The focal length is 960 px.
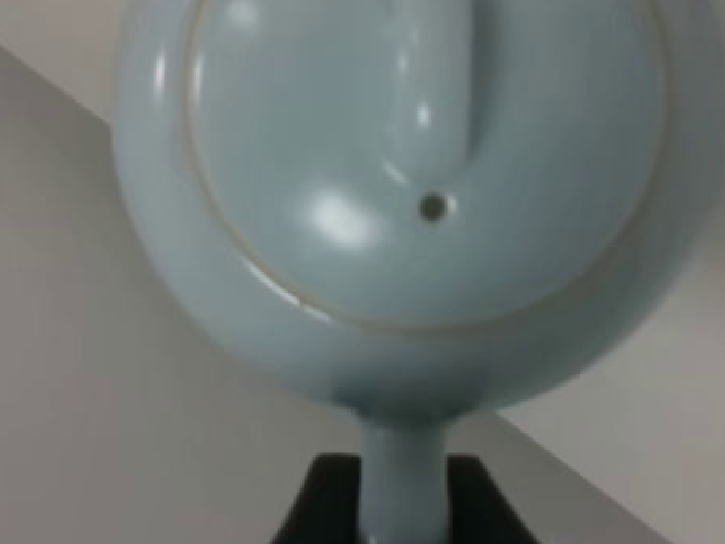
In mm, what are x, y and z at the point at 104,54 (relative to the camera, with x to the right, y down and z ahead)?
(-113, -95, 423)

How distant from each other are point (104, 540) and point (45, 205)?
155mm

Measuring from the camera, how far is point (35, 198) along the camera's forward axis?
0.450 m

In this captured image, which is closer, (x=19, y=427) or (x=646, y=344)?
(x=646, y=344)

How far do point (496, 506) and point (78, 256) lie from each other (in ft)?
1.218

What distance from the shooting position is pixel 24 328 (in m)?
0.422

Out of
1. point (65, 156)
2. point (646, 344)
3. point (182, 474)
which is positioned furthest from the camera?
point (65, 156)

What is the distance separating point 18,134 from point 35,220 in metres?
0.049

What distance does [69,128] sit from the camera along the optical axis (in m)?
0.468

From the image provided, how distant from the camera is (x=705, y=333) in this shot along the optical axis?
11.22 inches

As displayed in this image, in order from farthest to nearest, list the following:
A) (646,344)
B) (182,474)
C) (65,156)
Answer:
1. (65,156)
2. (182,474)
3. (646,344)

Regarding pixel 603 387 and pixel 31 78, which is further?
pixel 31 78

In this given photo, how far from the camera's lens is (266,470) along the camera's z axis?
1.330 feet

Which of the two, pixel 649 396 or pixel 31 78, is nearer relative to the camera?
pixel 649 396

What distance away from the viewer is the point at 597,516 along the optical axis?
0.411 meters

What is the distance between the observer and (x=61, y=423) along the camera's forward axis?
0.406 m

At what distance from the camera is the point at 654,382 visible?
0.323 meters

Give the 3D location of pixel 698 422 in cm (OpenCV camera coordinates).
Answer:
(11.2, 5.0, 32.4)

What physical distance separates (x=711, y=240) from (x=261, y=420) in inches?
8.71

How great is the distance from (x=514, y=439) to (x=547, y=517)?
35mm

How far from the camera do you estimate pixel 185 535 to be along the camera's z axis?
392mm

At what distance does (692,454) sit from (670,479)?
2.8cm

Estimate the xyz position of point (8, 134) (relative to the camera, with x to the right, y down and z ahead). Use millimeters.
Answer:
(-168, -66, 463)
